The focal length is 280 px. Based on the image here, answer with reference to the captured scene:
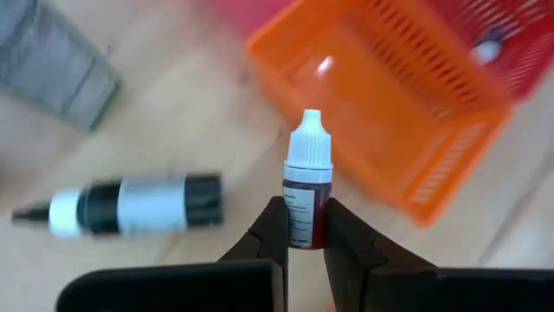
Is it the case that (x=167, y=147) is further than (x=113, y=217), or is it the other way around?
(x=167, y=147)

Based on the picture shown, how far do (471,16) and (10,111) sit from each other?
1.216ft

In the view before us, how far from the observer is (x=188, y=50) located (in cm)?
20.9

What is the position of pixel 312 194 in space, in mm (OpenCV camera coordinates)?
(11, 12, 94)

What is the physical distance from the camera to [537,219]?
240mm

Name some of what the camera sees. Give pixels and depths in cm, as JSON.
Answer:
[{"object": "small dropper bottle", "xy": [306, 187], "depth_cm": 9.4}]

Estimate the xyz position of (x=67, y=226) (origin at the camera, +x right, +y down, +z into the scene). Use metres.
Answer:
(-0.117, 0.037, 0.154)

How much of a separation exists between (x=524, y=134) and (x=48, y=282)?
0.38 metres

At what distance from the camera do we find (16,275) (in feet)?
0.55

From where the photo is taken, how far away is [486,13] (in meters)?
0.25

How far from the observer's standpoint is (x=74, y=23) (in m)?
0.20

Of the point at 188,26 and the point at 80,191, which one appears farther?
the point at 188,26

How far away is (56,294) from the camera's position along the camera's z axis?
0.559 feet

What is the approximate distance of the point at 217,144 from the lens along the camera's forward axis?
0.662ft

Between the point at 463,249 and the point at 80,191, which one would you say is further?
the point at 463,249

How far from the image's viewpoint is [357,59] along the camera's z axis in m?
0.23

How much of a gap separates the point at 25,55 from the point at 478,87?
25.1 centimetres

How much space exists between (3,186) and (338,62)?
0.808 ft
